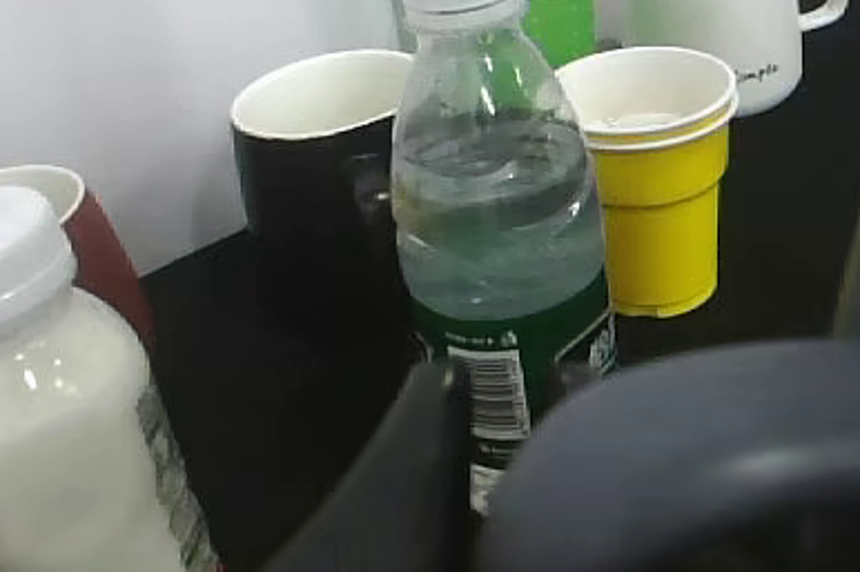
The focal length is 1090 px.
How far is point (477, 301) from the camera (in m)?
0.291
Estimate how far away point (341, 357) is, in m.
0.407
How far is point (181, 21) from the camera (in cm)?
47.9
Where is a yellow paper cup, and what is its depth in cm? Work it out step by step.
Pixel: (651, 105)
Edges: (640, 51), (701, 304)
Size in the image = √((701 − 640)² + (304 − 51)²) = 260 px
Real size ≈ 10.2 cm
Distance from the camera = focal length × real size ÷ size in the image = 1090 × 10.2 ÷ 260 = 42.8 cm
